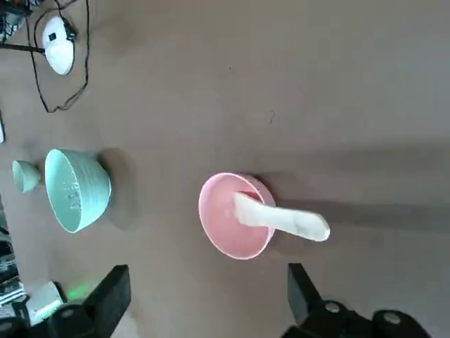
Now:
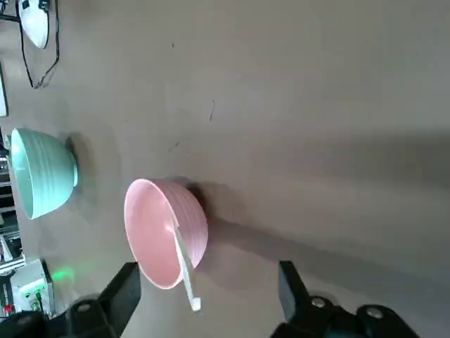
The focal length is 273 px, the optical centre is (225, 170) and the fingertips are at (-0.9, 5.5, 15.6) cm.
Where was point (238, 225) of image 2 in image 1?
[303, 201]
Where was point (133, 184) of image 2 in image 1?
[213, 178]
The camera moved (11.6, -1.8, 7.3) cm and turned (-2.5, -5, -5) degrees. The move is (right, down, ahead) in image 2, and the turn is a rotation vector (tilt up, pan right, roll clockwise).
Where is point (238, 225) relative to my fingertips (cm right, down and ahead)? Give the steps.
In image 1: (303, 201)
Lens distortion: small
With the camera's turn undone = (303, 201) rotated by (2.5, 5, 5) degrees = (326, 198)
Parallax in x = 326 - 238 = 88 px
Pixels from centre = 326 - 225 = 101 px
Depth = (focal length * move right - pixels from centre * move ahead) / parallax = (273 * 11.6 - 101 * 7.3) / 88 = (3166.8 - 737.3) / 88 = 2429.5 / 88 = 27.6 cm
Right of the camera = (x - centre x) * depth / focal length = (238 - 225) * 27.6 / 273 = 1.3 cm
Down from the camera = (y - centre y) * depth / focal length = (225 - 170) * 27.6 / 273 = 5.6 cm
Offset = (right, down, depth) - fingertips = (1.3, 5.6, 27.6) - (-0.9, 5.5, 15.6) = (2.2, 0.1, 12.0) cm
Is that point where the fingertips would close? no
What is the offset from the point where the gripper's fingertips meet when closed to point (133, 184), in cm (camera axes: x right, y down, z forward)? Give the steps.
In image 1: (213, 178)
Lens distortion: small
With the camera's turn undone = (213, 178) rotated by (2.5, 5, 5) degrees = (237, 166)
Parallax in x = 237 - 133 = 104 px
Pixels from centre = 237 - 225 = 12 px
Depth = (focal length * move right - pixels from centre * move ahead) / parallax = (273 * 11.6 - 12 * 7.3) / 104 = (3166.8 - 87.6) / 104 = 3079.2 / 104 = 29.6 cm
Right of the camera = (x - centre x) * depth / focal length = (133 - 225) * 29.6 / 273 = -10.0 cm
Down from the camera = (y - centre y) * depth / focal length = (184 - 170) * 29.6 / 273 = 1.5 cm
Offset = (right, down, depth) - fingertips = (-10.0, 1.5, 29.6) - (-0.9, 5.5, 15.6) = (-9.1, -4.0, 14.0) cm
Is that point where the fingertips would close? no
